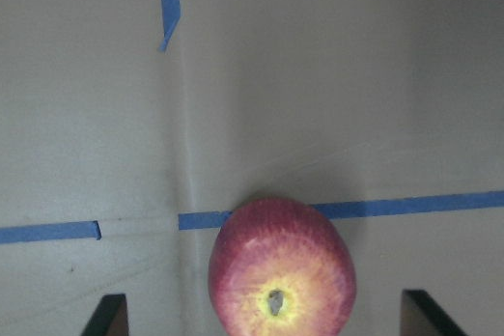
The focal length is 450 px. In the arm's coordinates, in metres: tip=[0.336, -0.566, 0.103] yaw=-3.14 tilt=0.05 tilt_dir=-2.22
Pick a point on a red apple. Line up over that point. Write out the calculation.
Red apple: pixel (282, 289)
Going straight down, the gripper lands at: (251, 257)
Error right in the image ≈ 0.014 m
Error up in the image ≈ -0.015 m
Image right, in the arm's axes = (cos(yaw), sin(yaw)) = (cos(-3.14), sin(-3.14)) = (-1.000, -0.002)
Image up, in the arm's axes = (-sin(yaw), cos(yaw)) = (0.002, -1.000)
Move = error right · image right + error up · image up = 0.014 · (-1.000, -0.002) + (-0.015) · (0.002, -1.000) = (-0.014, 0.015) m
Goal = tip + move = (0.336, -0.566) + (-0.014, 0.015) = (0.322, -0.551) m
Distance to move = √((-0.014)² + 0.015²) = 0.021 m
Lined up to begin with (within 0.02 m)? 0.021 ≥ 0.02, so no
